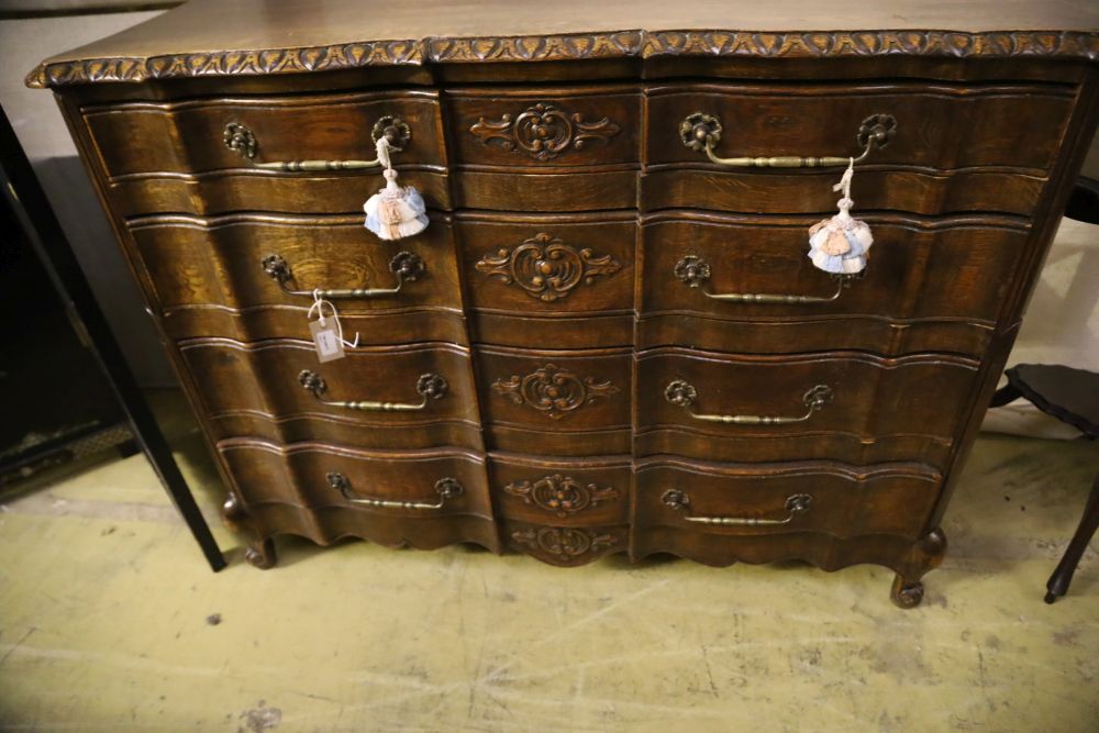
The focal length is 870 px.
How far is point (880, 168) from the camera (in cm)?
90.6
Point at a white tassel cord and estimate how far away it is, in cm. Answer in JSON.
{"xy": [841, 235], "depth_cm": 90.2}
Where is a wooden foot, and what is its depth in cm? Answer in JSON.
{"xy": [918, 568], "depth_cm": 121.2}
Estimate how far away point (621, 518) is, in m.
1.222
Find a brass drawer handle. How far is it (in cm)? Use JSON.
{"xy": [710, 136], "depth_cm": 89.4}
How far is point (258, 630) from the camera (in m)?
1.286
